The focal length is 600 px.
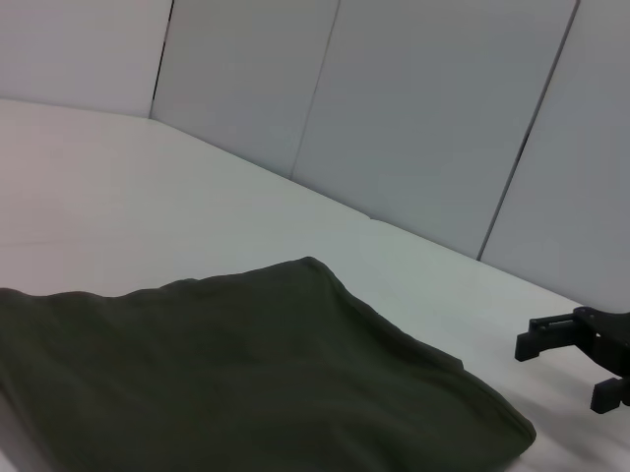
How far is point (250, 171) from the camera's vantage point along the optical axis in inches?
41.73

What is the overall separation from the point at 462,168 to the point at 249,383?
623 mm

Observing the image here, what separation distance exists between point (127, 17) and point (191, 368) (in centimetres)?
93.5

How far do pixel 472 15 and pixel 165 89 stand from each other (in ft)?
2.086

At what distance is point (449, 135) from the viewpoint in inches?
36.29

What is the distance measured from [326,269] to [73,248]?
23.5 cm

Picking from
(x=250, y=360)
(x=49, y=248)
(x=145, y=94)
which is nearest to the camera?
(x=250, y=360)

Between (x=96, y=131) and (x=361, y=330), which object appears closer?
(x=361, y=330)

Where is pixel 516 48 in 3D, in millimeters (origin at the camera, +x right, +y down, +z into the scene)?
(295, -272, 858)

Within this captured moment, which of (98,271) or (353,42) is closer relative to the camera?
(98,271)

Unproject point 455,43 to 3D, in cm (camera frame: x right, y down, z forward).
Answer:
(22.0, -29.4, 90.5)

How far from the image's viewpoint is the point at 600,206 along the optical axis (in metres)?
0.816

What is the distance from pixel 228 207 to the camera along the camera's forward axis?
2.611ft

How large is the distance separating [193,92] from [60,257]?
76.6 cm

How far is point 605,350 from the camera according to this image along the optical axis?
46.8cm

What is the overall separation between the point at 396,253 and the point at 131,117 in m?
0.662

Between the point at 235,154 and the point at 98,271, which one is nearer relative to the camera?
the point at 98,271

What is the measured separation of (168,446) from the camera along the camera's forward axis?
12.36 inches

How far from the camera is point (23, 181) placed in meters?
0.658

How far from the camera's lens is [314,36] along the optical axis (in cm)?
103.9

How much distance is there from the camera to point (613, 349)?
1.515 feet

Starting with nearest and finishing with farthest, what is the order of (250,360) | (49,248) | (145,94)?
(250,360)
(49,248)
(145,94)

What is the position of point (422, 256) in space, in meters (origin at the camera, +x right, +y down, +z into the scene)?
(0.161, 0.023, 0.842)
